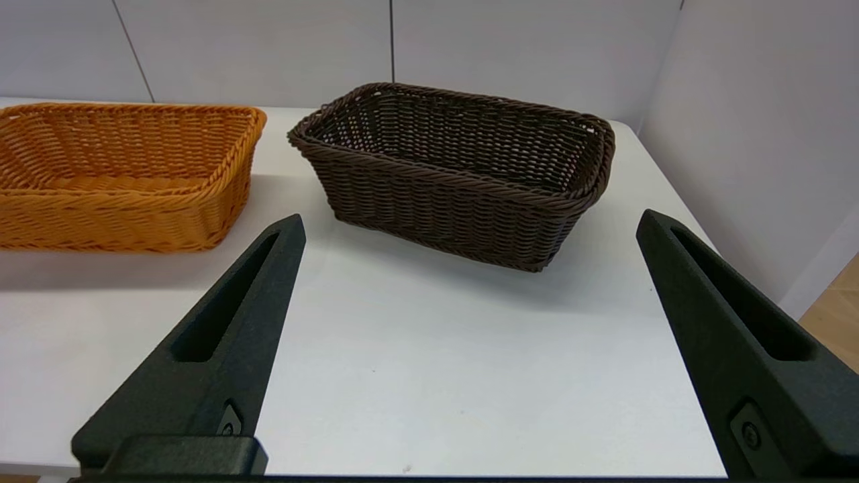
Select farther or closer: relative to the camera, which way must the orange basket at (126, 173) move to reach the dark brown basket at (437, 186)?
A. closer
B. farther
A.
For the orange basket at (126, 173) to end up at the dark brown basket at (437, 186), does it shift right or left?
A. left
B. right
B.
